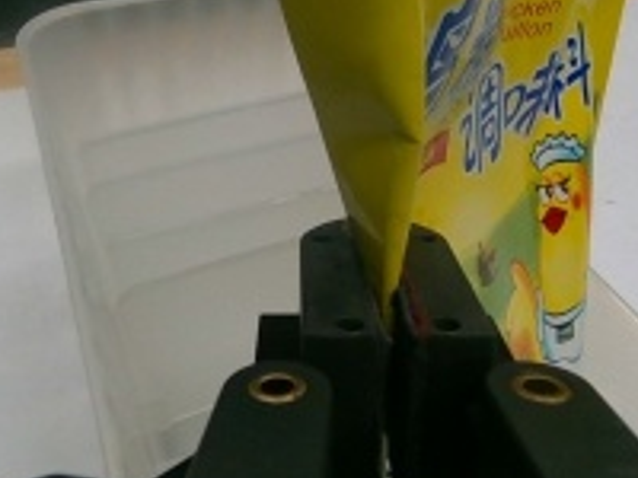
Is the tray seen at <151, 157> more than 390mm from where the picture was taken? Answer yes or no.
No
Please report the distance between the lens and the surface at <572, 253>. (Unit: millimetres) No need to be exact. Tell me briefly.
It's about 162mm away.
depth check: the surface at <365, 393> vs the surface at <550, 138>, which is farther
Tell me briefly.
The more distant is the surface at <550, 138>.
